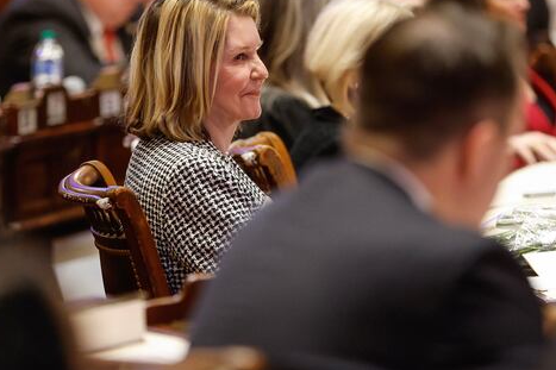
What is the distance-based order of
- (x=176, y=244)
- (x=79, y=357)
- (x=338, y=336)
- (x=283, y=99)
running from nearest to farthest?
(x=79, y=357), (x=338, y=336), (x=176, y=244), (x=283, y=99)

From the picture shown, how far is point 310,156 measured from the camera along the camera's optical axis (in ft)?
24.1

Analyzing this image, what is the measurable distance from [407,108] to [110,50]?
35.6ft

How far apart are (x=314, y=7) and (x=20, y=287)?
624cm

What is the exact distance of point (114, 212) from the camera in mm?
5185

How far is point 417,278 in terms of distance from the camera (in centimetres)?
304

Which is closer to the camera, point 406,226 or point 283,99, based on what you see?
point 406,226

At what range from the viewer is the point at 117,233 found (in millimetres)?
5392

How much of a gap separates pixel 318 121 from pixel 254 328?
4.25 m

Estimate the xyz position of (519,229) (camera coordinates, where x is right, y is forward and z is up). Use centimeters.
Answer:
(53, 594, -10)

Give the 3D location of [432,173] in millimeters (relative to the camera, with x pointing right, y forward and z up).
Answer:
(188, 3315, 14)

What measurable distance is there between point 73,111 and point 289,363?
757cm

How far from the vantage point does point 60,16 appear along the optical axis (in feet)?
42.9

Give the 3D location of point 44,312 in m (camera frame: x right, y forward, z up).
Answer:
(-0.21, 2.42, -0.11)

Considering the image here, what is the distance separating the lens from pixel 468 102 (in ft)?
10.8

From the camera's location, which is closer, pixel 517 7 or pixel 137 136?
pixel 137 136

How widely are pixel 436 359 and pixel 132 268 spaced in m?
2.38

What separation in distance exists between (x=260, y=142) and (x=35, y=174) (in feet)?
12.4

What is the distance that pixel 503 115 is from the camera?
11.1ft

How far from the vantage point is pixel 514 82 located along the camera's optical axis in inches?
134

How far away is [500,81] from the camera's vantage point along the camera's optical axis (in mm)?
3338

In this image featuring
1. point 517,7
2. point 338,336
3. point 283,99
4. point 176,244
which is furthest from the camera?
point 517,7
